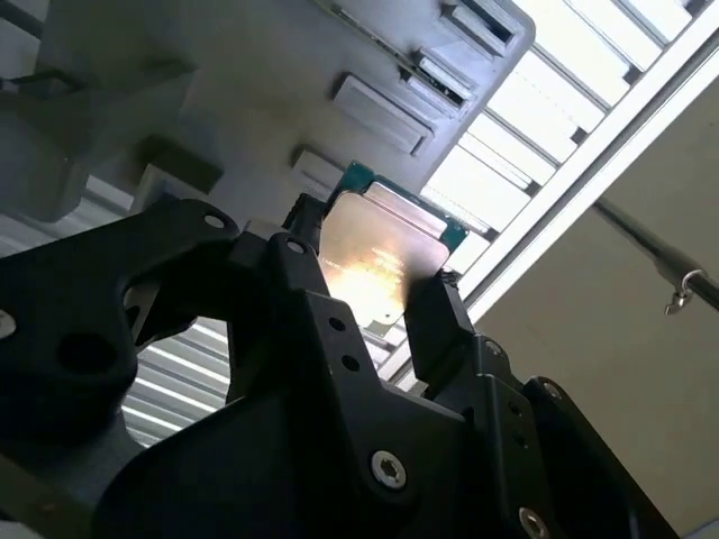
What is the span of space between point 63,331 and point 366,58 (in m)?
0.217

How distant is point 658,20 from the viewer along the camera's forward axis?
23.5 centimetres

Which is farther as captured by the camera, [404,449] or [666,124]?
[666,124]

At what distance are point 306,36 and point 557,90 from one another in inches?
5.69

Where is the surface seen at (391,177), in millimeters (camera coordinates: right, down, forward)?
(20, -55, 269)

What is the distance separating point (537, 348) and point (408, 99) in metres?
1.312

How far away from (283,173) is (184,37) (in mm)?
87

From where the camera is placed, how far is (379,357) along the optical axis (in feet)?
1.169

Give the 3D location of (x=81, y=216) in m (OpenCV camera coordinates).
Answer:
(-0.181, -0.034, 0.287)

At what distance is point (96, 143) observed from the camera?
141mm

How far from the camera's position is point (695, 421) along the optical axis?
1582mm

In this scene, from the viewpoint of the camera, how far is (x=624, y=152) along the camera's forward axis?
27.0 centimetres

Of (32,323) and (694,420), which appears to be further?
(694,420)

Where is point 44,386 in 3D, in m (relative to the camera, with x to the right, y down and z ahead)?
(-0.040, 0.015, 0.055)

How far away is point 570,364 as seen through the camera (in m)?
1.426

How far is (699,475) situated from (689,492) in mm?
122

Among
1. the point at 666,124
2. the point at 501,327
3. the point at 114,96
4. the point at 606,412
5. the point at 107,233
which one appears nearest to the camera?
the point at 107,233

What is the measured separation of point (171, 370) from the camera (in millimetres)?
360

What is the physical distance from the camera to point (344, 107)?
0.785 ft

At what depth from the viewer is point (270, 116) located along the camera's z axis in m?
0.251

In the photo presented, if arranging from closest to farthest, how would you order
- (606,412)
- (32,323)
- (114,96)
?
(32,323) < (114,96) < (606,412)

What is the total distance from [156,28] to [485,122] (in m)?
0.187

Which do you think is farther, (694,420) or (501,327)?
(694,420)
